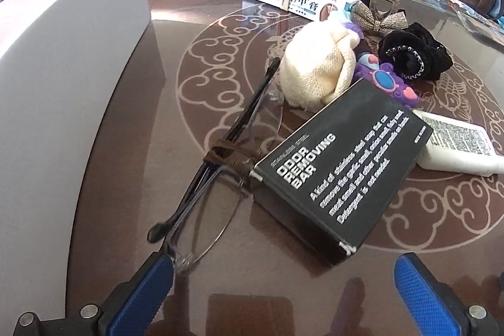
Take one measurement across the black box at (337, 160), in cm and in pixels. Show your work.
Actual size ≈ 5.7 cm
Edge pixels: (299, 128), (389, 204)
Apparent size = sqrt((389 - 299)^2 + (204 - 128)^2) = 118 px
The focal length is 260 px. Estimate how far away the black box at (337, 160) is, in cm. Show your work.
Depth = focal length * actual size / apparent size = 260 * 5.7 / 118 = 12.6 cm
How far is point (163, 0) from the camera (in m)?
0.270
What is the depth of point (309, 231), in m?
0.116
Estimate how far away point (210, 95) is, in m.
0.182
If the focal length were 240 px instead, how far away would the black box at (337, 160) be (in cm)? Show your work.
Depth = focal length * actual size / apparent size = 240 * 5.7 / 118 = 11.6 cm
